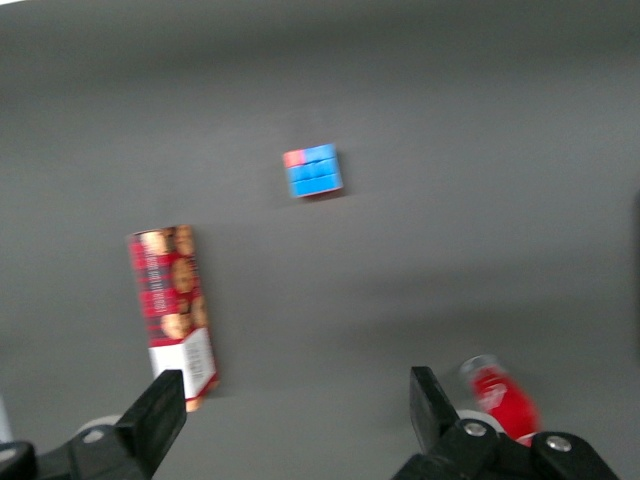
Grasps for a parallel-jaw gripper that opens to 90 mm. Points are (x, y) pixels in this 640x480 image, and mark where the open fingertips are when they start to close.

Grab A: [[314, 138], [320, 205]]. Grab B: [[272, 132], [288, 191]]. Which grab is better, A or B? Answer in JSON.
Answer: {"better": "A", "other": "slips"}

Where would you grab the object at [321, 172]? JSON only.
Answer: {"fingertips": [[286, 178], [343, 166]]}

